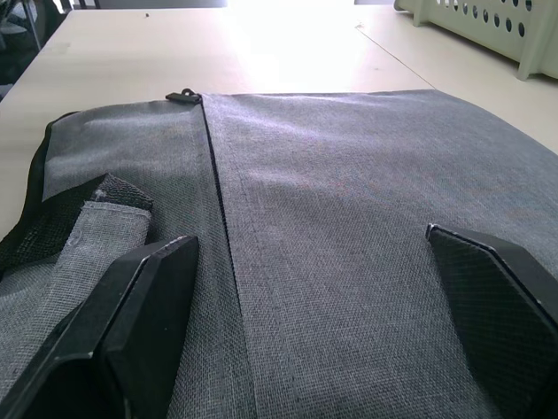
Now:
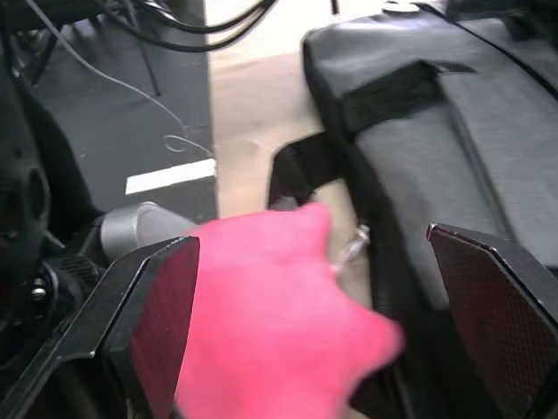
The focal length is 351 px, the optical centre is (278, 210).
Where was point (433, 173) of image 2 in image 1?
hidden
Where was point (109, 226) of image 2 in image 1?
out of view
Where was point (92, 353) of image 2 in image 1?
on the gripper
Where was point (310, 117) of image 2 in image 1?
hidden
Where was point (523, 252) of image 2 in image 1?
on the gripper
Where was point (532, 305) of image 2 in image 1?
on the gripper
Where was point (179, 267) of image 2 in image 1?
on the gripper
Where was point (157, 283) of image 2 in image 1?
on the gripper
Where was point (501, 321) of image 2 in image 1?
on the gripper
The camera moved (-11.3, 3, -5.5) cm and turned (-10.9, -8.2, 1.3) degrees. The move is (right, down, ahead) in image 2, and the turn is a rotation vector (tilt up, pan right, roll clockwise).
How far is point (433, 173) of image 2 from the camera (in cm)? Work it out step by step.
Match in image 1: hidden, so can't triangulate
Estimated depth ≈ 16.5 cm
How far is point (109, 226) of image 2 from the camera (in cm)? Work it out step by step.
Match in image 1: out of view, so can't triangulate
Estimated depth ≈ 36.2 cm
